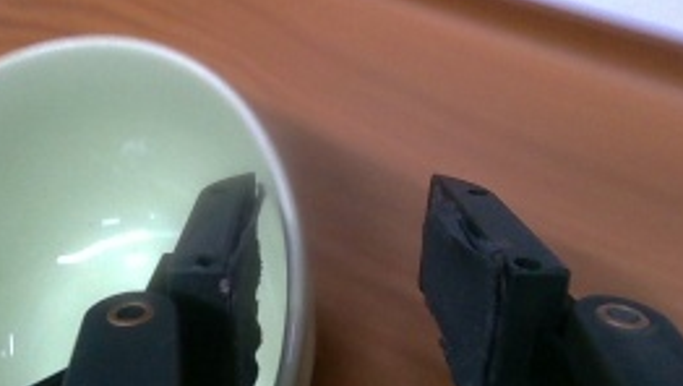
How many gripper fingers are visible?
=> There are two gripper fingers.
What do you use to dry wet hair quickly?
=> A hair dryer.
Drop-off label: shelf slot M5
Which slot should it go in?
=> Shelf slot M5.
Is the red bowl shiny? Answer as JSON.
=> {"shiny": true, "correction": "The bowl is pale green, not red."}
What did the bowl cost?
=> Can't tell from the photo.
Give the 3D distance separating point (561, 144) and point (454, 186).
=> Approximately 2.6 inches
